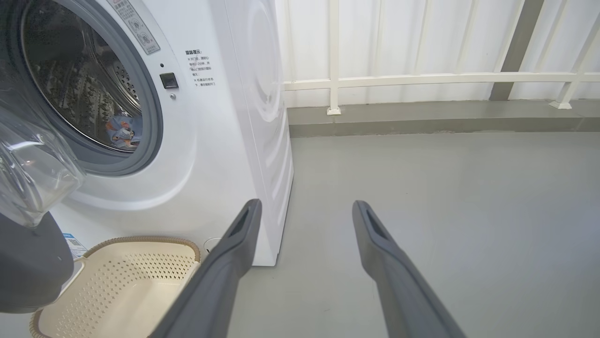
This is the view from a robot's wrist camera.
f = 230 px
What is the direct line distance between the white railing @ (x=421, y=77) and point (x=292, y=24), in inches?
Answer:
Approx. 24.2in
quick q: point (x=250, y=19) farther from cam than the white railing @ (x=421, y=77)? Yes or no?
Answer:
No
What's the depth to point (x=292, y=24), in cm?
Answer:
Approx. 95.8cm
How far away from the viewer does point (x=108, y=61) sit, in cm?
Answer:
Approx. 54.3cm
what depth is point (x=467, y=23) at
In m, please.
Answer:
Approx. 0.915m
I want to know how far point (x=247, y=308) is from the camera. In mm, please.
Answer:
Approx. 474mm
